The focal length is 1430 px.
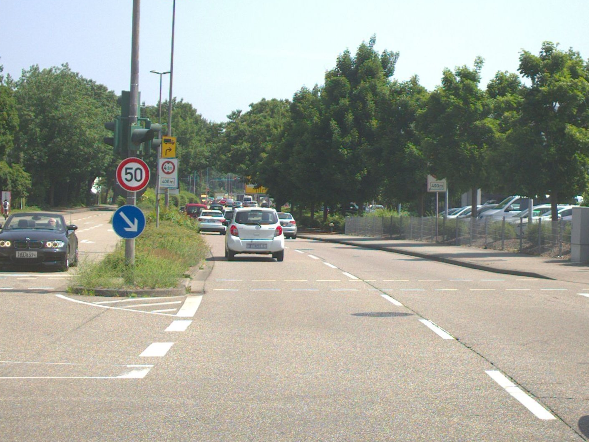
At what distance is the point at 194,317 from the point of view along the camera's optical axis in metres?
19.1

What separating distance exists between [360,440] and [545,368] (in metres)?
4.44

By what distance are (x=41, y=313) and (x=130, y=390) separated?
330 inches

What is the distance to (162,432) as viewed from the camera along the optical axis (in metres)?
9.50

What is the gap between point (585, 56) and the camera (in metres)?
45.2

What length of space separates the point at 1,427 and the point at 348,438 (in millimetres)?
2333

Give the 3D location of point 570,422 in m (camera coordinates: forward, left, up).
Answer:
(9.88, -1.92, -1.39)

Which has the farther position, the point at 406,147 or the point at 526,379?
the point at 406,147

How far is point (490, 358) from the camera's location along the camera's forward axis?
46.0ft

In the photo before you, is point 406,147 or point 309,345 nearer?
point 309,345

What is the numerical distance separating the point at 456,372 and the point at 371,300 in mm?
9858

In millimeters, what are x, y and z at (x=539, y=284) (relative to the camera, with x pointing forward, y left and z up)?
(27409, -4723, -1219)

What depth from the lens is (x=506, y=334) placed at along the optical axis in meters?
16.4

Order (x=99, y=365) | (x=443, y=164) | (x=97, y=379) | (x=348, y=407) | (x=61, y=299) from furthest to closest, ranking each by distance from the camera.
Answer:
(x=443, y=164) → (x=61, y=299) → (x=99, y=365) → (x=97, y=379) → (x=348, y=407)

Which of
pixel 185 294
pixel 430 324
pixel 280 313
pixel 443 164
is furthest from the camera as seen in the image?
pixel 443 164

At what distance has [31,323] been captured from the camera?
1812 centimetres

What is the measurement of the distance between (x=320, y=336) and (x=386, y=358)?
231 centimetres

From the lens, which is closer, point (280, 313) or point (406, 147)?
point (280, 313)

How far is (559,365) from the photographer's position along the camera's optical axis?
13315 mm

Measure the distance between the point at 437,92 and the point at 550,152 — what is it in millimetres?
25651

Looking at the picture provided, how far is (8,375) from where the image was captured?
41.3 ft

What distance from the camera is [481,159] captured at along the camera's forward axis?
55559mm

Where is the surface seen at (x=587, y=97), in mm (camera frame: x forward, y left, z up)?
(42370, -8752, 3660)
